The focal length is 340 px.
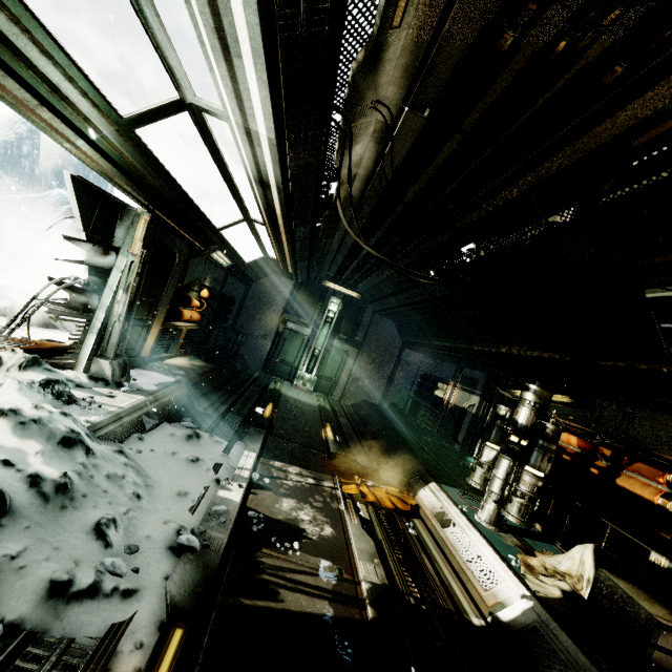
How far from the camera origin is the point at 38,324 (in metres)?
8.18

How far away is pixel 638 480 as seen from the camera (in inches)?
198

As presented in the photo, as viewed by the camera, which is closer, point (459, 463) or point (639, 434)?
point (639, 434)

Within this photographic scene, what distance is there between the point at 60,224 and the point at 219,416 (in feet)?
52.0

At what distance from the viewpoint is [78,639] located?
2105mm

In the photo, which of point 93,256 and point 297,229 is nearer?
point 93,256

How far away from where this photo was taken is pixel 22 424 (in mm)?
3010

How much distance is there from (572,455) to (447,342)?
432 centimetres

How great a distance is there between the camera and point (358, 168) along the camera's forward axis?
15.3 ft

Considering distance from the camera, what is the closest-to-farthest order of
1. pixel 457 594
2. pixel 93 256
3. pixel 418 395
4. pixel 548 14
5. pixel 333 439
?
pixel 548 14, pixel 457 594, pixel 93 256, pixel 333 439, pixel 418 395

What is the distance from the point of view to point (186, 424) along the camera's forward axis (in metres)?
5.75

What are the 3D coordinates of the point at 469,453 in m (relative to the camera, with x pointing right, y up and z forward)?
(3.77, -3.29, 9.45)

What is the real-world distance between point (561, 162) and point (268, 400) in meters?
8.46

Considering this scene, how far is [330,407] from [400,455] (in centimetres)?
465

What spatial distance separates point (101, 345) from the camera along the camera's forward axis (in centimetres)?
527

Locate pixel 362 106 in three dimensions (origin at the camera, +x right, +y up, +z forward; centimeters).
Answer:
(26, 224, 328)

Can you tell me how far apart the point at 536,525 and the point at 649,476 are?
2.18m

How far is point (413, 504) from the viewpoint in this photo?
604 cm

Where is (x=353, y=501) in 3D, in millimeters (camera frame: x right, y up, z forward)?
(279, -2665, 5414)

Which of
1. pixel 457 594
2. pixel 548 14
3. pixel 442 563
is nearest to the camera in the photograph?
pixel 548 14

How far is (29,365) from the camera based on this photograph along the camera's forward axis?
4.41 m

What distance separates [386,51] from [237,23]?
1159mm

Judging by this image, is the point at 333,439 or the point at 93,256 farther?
the point at 333,439
